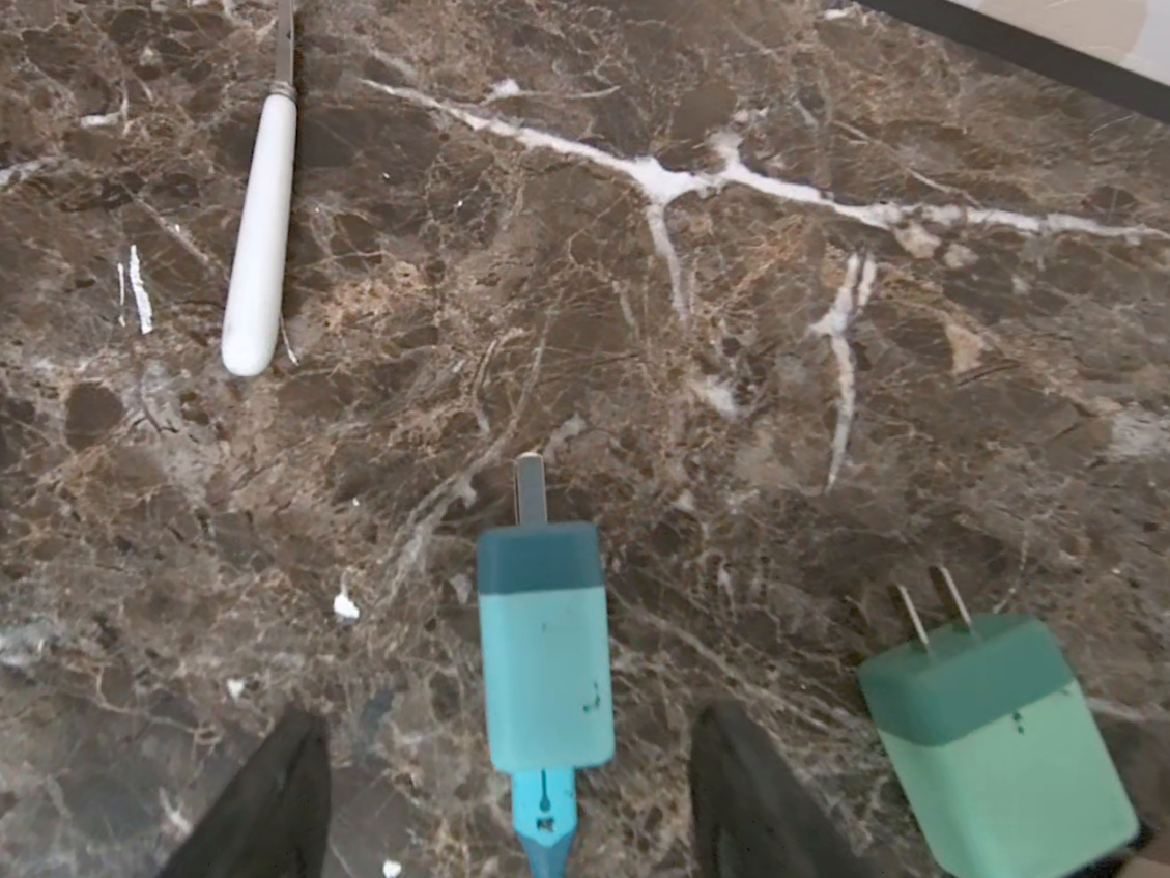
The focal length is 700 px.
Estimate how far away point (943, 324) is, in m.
0.215
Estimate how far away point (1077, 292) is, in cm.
22.1
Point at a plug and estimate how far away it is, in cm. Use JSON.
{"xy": [993, 742], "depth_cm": 15.6}
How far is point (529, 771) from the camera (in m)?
0.141
